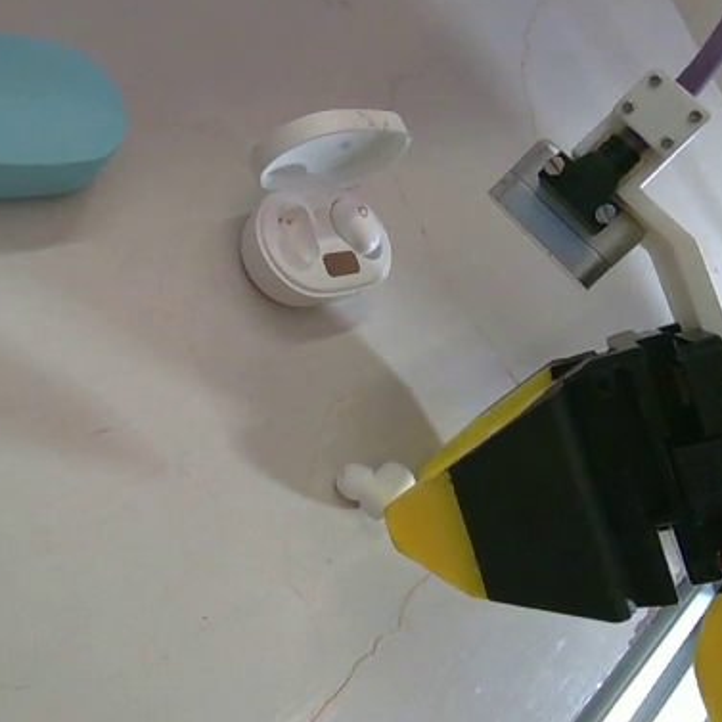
1. Which side of the image would the closed blue case at 10,115 move toward on its way to the open white case at 315,242, the left or the right?
[A] left [B] right
B
2. Does a forward translation of 0.086 metres carry the gripper's fingertips past the point level with the open white case at 315,242?
[A] Yes [B] No
B
3. If the gripper were moved 0.2 metres forward, would its fingertips pass beyond the closed blue case at 10,115?
[A] Yes [B] No
A
4. The open white case at 315,242 remains still. In the picture, must the closed blue case at 10,115 travel down or up to get to it?
[A] up [B] down
B
